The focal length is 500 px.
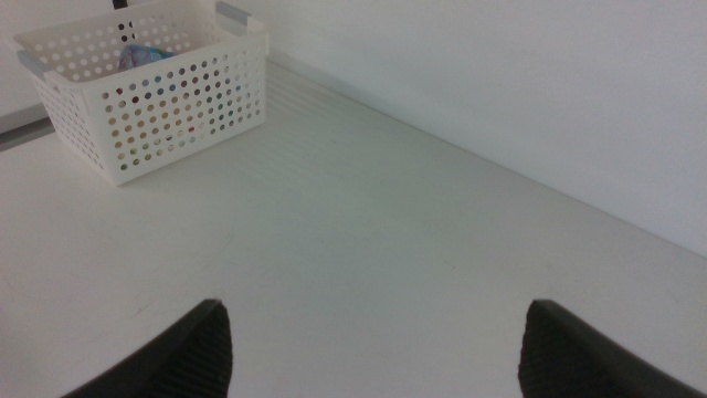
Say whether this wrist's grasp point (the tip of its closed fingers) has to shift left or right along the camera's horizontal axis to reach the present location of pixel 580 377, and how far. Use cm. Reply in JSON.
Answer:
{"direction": "right", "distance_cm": 3.5}

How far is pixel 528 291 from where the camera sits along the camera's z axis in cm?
51.5

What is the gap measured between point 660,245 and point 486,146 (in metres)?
0.242

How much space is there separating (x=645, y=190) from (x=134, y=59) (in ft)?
2.261

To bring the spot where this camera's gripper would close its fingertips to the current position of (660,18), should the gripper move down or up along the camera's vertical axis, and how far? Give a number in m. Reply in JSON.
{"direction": "up", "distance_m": 0.207}

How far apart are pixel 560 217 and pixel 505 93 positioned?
170 mm

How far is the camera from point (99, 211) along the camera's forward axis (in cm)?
58.7

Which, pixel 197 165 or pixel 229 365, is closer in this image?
pixel 229 365

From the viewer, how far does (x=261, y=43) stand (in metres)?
0.644

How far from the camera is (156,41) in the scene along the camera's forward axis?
745mm

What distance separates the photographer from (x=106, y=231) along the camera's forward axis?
563 mm

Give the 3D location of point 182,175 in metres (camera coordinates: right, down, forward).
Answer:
(-0.220, -0.030, 0.647)

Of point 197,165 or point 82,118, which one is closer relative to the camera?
point 82,118

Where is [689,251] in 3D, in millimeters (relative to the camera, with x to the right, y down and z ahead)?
(382, 60, 570)

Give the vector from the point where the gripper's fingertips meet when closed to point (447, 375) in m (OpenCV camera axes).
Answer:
(0.076, 0.123, 0.320)

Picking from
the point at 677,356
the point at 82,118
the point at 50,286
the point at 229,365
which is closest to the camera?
the point at 229,365

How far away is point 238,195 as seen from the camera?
620 mm

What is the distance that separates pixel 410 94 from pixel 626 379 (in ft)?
2.267

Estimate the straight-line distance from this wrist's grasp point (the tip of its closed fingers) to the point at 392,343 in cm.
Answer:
36.0

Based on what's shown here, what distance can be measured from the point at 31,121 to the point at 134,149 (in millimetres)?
297

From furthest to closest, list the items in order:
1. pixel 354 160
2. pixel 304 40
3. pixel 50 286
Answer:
pixel 304 40 → pixel 354 160 → pixel 50 286

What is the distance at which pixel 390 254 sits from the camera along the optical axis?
550mm

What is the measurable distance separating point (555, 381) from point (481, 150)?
63.2 centimetres

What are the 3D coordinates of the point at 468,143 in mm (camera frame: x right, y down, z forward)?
(165, -80, 716)

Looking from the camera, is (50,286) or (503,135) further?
(503,135)

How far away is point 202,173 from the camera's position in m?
0.653

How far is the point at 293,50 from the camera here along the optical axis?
2.867 feet
